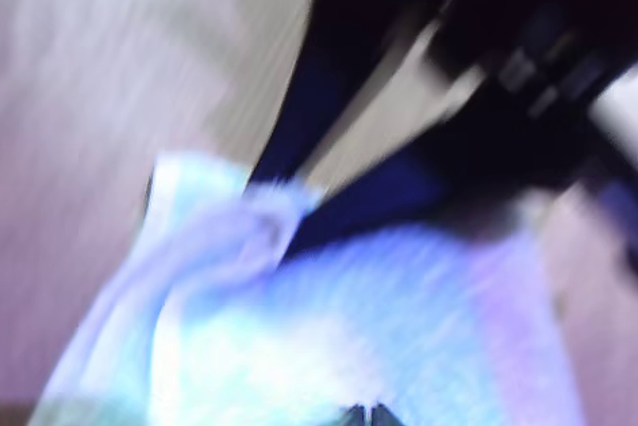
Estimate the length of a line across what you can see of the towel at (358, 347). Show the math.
True span: about 14.6 cm
Endpoints: (63, 353), (561, 344)
Apparent span = sqrt((561 - 63)^2 + (353 - 344)^2) = 498 px
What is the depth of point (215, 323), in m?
0.16
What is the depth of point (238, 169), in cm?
20.1
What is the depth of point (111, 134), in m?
0.19
